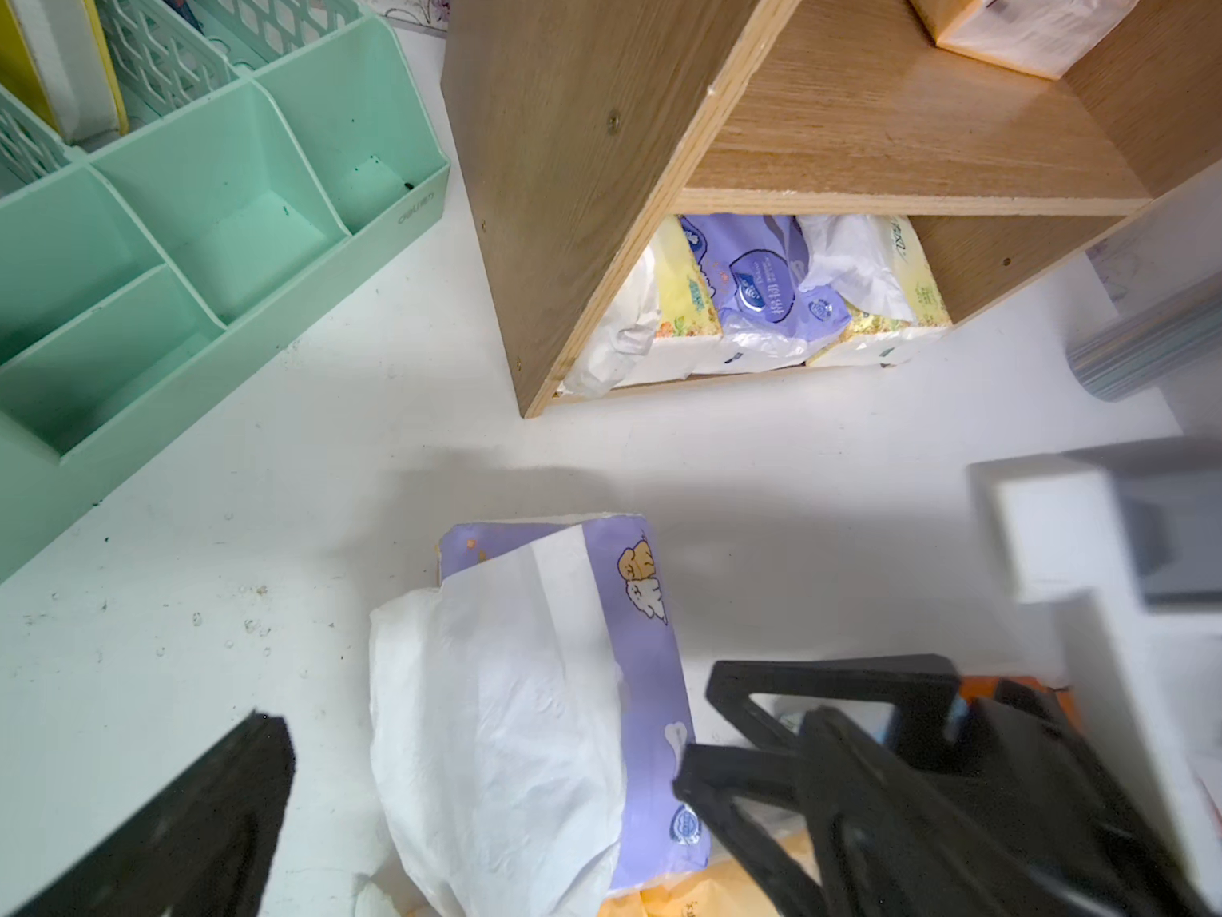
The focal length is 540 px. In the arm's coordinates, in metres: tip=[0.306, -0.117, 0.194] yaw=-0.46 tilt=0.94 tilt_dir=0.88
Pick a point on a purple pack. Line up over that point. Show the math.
Purple pack: at (665, 842)
Going straight down, the gripper lands at: (452, 716)
Offset right in the picture ≈ 0.083 m
Offset up in the picture ≈ -0.042 m
Picture right, in the arm's axes = (cos(yaw), sin(yaw)) = (cos(-0.46), sin(-0.46)) = (0.896, -0.444)
Picture up, in the arm's axes = (-sin(yaw), cos(yaw)) = (0.444, 0.896)
Move = offset right * picture right + offset up * picture up = 0.083 * (0.896, -0.444) + (-0.042) * (0.444, 0.896) = (0.056, -0.074) m
Target = tip + move = (0.306, -0.117) + (0.056, -0.074) = (0.362, -0.191) m
Distance to move = sqrt(0.056^2 + (-0.074)^2) = 0.093 m
Lined up to begin with (within 0.02 m)? 0.093 >= 0.02, so no
